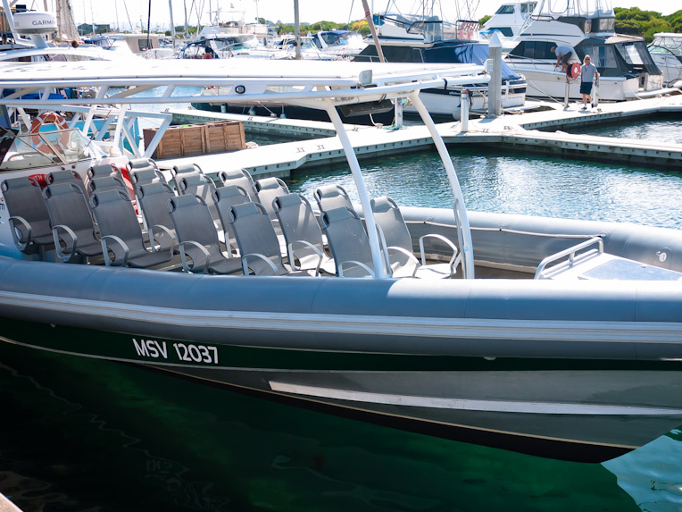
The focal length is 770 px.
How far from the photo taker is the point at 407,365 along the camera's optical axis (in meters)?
4.45

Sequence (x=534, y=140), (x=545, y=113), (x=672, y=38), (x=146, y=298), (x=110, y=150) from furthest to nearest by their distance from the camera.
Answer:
1. (x=672, y=38)
2. (x=545, y=113)
3. (x=534, y=140)
4. (x=110, y=150)
5. (x=146, y=298)

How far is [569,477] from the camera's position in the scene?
15.7 feet

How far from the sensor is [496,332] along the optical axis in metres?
4.06

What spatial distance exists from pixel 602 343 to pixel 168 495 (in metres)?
2.77

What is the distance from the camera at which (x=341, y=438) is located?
5318 millimetres

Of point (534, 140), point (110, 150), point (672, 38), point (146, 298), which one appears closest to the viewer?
point (146, 298)

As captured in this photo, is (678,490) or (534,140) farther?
(534,140)

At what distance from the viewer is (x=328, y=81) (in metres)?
4.37

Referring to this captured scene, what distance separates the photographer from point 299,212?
590cm

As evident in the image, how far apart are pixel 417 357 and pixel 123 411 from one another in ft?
8.44

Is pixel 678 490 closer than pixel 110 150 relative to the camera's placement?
Yes

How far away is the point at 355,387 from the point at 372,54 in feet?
59.4

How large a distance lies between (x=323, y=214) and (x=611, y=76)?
63.8 ft

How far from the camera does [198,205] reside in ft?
19.6

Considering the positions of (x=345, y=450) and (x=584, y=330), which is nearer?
(x=584, y=330)

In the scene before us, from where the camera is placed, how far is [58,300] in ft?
17.6

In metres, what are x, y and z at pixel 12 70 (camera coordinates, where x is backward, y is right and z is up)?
(-6.20, -2.56, 1.45)

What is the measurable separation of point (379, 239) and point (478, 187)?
807 centimetres

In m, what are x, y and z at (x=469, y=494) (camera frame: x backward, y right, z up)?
(-4.66, 0.79, -1.47)

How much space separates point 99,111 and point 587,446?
267 inches

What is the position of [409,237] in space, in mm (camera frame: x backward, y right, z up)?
(-5679, 509, 139)

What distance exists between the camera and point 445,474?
4855 millimetres
